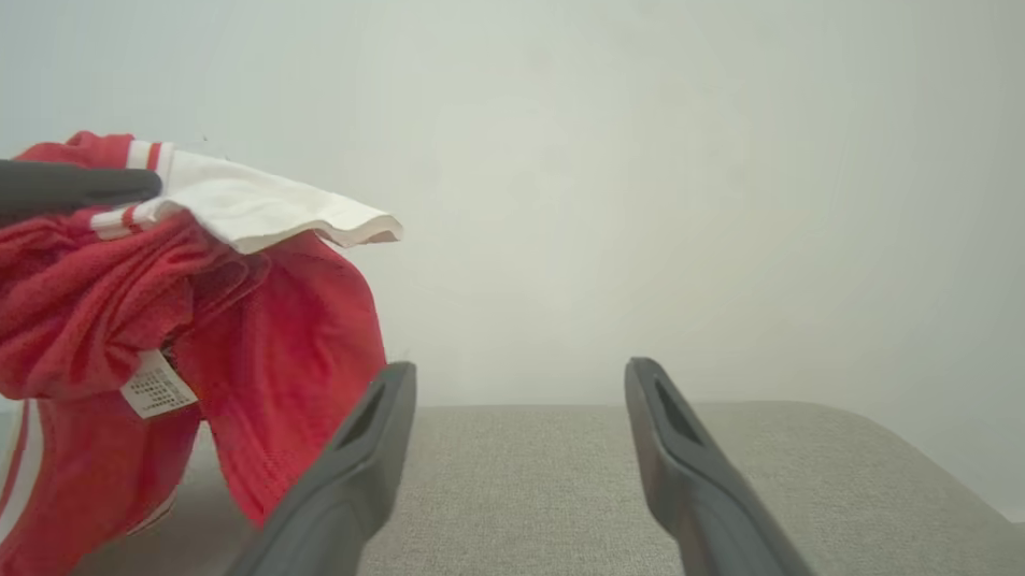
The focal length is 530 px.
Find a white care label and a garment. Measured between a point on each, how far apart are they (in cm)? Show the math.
White care label: pixel (158, 392), depth ≈ 22.6 cm
Garment: pixel (72, 292), depth ≈ 18.7 cm
Difference in the image plane ≈ 3.9 cm
Depth difference = 22.6 - 18.7 = 3.9 cm
Straight-line distance = √(difference in the image plane² + depth difference²) = √(3.9² + 3.9²) = 5.5 cm
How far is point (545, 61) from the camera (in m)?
0.53
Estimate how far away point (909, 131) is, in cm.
54.8
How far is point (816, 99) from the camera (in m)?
0.54
